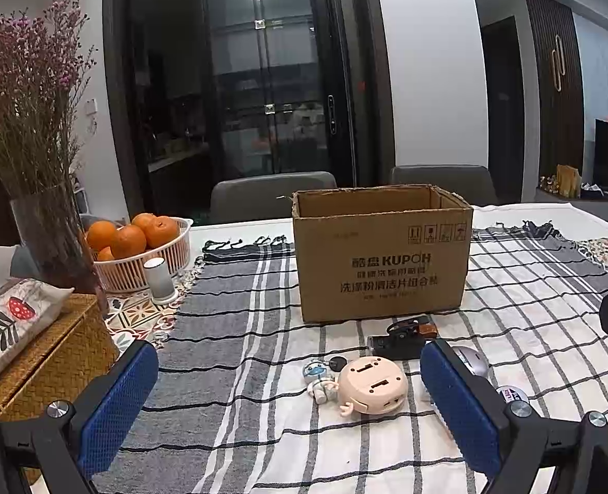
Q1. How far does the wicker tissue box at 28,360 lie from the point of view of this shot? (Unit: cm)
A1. It's roughly 23 cm from the lens.

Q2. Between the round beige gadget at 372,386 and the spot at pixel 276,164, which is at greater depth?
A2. My answer is the spot at pixel 276,164.

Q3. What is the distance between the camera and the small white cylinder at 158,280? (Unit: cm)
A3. The depth is 49 cm.

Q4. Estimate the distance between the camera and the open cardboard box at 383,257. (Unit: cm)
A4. It's 38 cm away.

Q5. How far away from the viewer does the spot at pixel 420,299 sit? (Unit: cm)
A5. The spot at pixel 420,299 sits about 40 cm away.

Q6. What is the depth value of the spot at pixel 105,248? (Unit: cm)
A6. Close to 58 cm.

